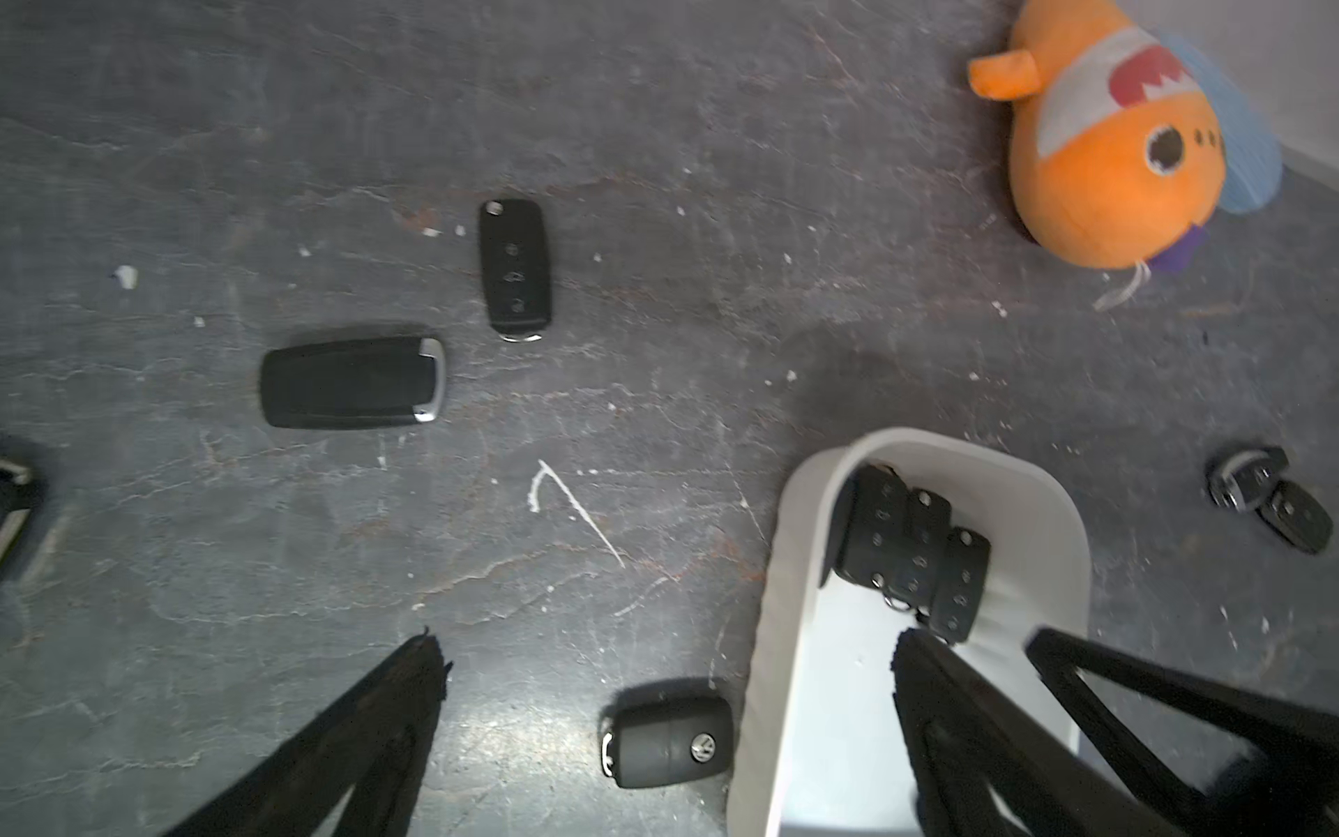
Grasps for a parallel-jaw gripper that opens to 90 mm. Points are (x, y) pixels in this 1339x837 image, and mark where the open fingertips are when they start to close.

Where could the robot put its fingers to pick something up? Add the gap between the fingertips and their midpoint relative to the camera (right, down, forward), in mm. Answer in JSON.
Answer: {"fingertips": [[462, 276], [569, 272]], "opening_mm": 55, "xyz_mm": [-80, -63, 250]}

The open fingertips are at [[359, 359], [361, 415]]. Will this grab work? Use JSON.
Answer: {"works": false, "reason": "too_narrow"}

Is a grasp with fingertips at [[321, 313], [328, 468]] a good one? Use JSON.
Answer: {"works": true}

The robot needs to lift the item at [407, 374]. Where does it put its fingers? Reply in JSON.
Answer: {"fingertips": [[359, 320], [369, 455]]}

